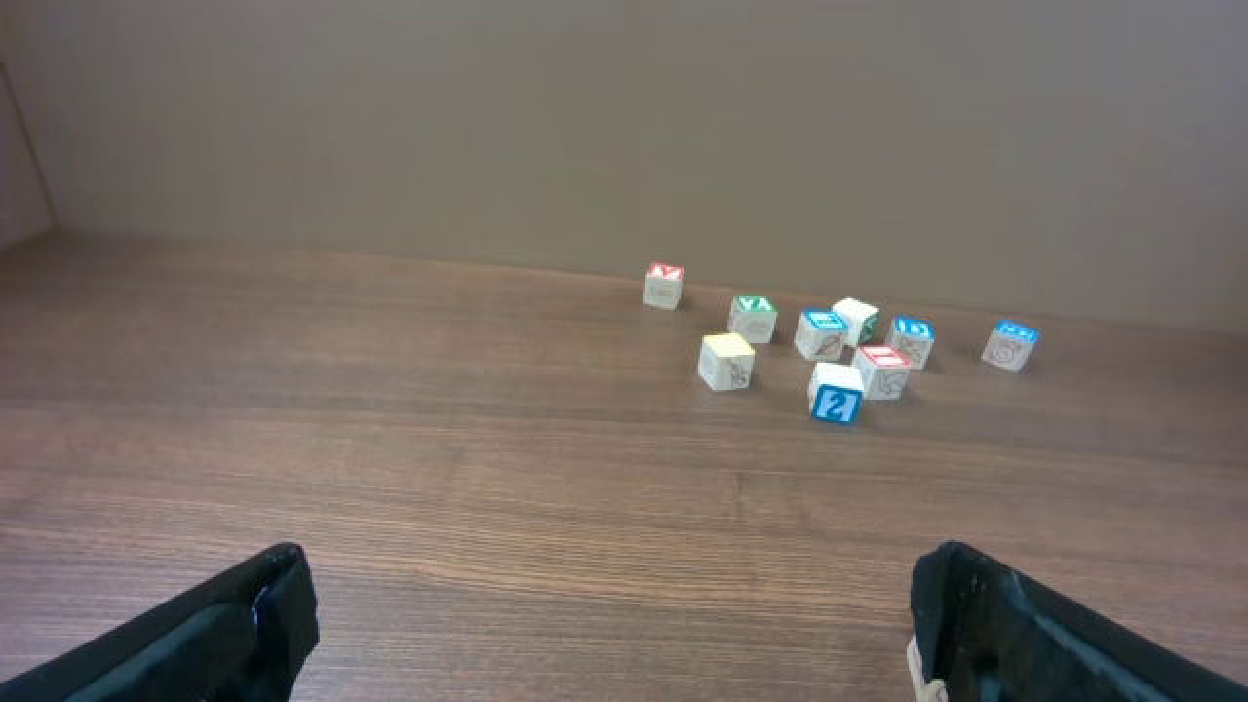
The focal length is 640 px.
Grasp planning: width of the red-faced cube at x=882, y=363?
Somewhere near 0.035 metres.
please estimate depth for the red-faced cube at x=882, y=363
I'd estimate 0.460 metres.
